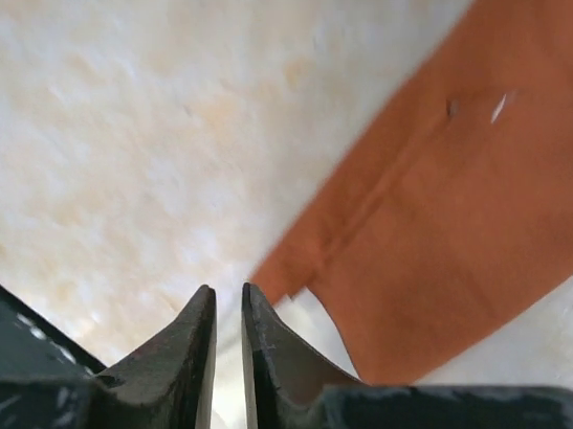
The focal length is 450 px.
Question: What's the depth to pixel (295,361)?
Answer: 8.5 cm.

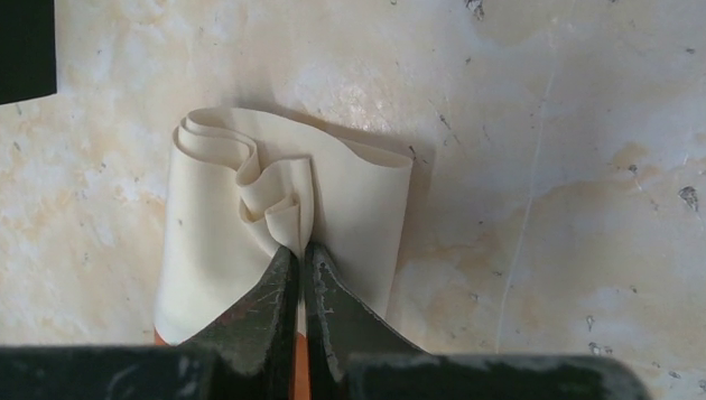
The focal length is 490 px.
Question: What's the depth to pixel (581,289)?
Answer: 11.4 cm.

